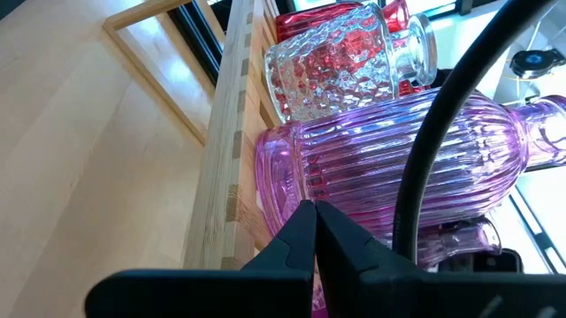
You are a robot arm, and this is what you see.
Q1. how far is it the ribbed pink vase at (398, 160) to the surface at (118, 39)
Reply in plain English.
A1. Straight-line distance, the ribbed pink vase at (398, 160) to the surface at (118, 39): 0.308 meters.

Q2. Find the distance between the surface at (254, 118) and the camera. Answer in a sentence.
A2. The surface at (254, 118) has a depth from the camera of 0.142 meters.

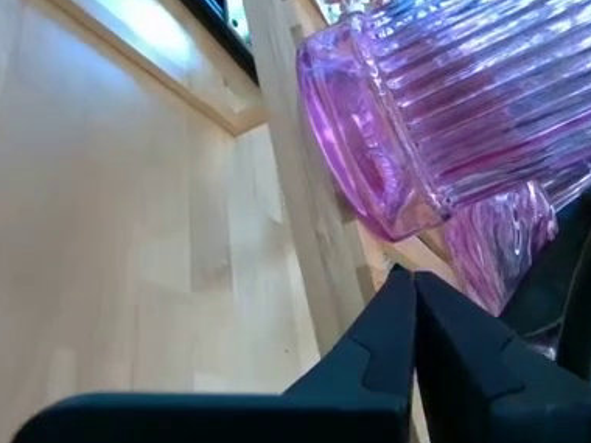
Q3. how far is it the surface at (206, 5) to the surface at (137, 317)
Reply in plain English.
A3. Straight-line distance, the surface at (206, 5) to the surface at (137, 317): 0.344 meters.

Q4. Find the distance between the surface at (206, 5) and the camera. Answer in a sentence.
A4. The surface at (206, 5) has a depth from the camera of 0.509 meters.

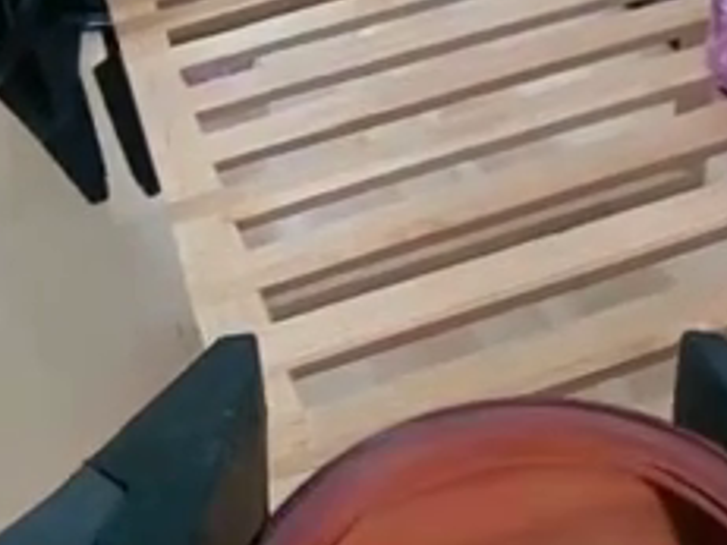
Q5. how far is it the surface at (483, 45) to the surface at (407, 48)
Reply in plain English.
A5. Straight-line distance, the surface at (483, 45) to the surface at (407, 48): 0.023 meters.

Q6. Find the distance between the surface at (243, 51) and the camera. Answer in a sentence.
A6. The surface at (243, 51) has a depth from the camera of 0.326 meters.

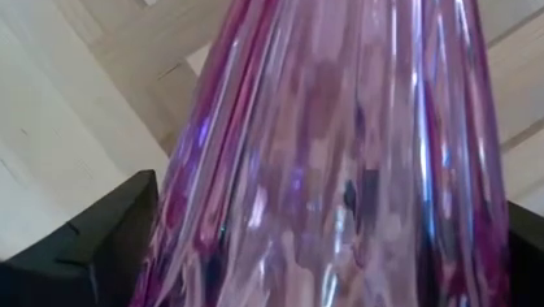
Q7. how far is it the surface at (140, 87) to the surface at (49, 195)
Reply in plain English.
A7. Straight-line distance, the surface at (140, 87) to the surface at (49, 195): 0.096 meters.

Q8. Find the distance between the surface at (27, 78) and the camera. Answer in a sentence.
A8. The surface at (27, 78) has a depth from the camera of 0.253 meters.

